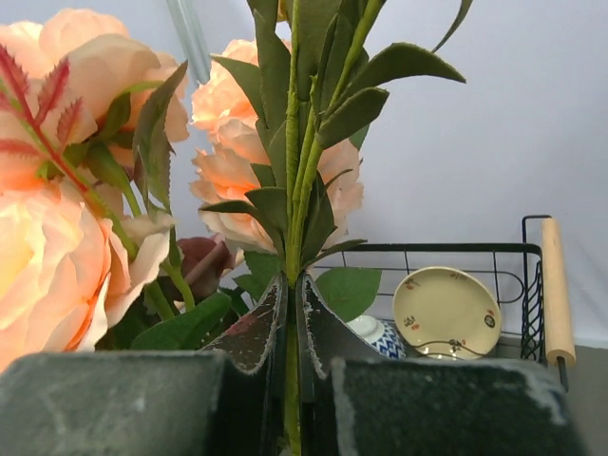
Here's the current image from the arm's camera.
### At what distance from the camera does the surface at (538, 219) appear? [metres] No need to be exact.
0.51 m

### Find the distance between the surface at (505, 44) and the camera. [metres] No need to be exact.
0.45 m

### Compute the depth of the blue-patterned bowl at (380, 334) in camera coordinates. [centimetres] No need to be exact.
55 cm

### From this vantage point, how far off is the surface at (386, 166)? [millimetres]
598 mm

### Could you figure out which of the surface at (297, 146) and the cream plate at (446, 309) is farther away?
the cream plate at (446, 309)

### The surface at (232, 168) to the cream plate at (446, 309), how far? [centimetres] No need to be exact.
50 cm

